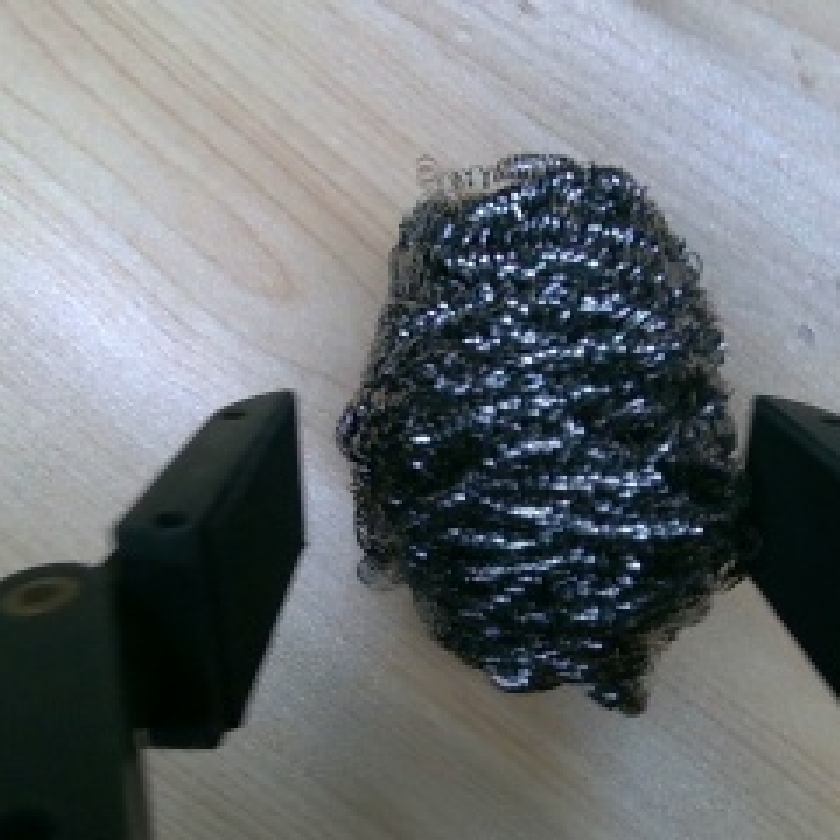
Check the length of the steel wool scouring ball. Report lengths in m.
0.061 m
Planning a pinch grasp on the steel wool scouring ball: how wide is it? Report lengths in m.
0.043 m
How far from the camera would you say the steel wool scouring ball is? Report lengths in m.
0.086 m
